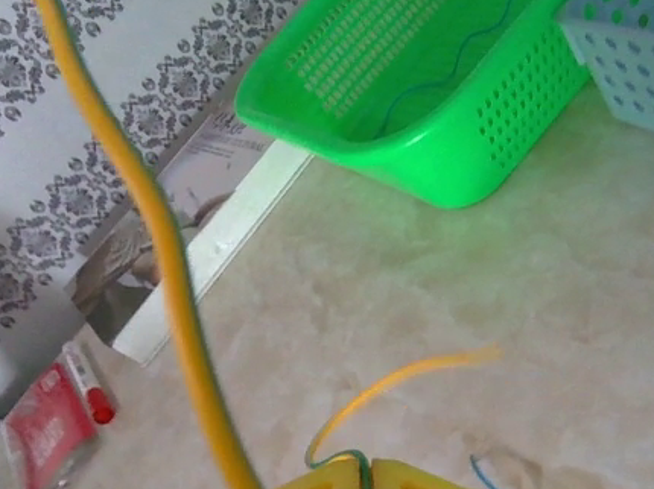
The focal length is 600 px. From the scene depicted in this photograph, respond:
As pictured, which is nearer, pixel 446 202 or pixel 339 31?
pixel 446 202

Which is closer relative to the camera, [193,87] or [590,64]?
[590,64]

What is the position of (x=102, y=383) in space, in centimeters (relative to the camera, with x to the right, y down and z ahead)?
(-20.2, 12.6, 54.3)

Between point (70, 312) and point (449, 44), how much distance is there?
0.504m

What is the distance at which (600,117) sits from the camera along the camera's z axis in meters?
0.372

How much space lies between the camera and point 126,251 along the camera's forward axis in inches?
23.05

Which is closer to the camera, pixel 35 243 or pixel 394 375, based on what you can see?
pixel 394 375

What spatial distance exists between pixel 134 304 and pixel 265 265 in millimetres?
116

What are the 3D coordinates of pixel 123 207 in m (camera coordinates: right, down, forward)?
(-0.233, -0.042, 0.702)

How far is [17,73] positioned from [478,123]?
491 millimetres

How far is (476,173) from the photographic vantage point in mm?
364

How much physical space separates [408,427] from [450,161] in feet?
0.499

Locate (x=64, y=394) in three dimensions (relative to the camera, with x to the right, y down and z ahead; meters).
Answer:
(-0.240, 0.137, 0.553)

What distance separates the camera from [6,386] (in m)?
0.678

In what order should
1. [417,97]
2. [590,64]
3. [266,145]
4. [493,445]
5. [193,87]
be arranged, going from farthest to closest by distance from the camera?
[193,87] → [266,145] → [417,97] → [590,64] → [493,445]

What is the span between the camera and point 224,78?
729mm

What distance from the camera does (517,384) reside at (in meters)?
0.295

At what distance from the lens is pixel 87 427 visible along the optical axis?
0.501 m

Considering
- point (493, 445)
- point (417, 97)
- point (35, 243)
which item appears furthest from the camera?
point (35, 243)

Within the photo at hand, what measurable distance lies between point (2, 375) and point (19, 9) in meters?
0.385

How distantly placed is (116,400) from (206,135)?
28.7 cm

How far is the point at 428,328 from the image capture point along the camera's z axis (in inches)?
13.93

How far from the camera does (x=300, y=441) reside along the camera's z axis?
14.19 inches
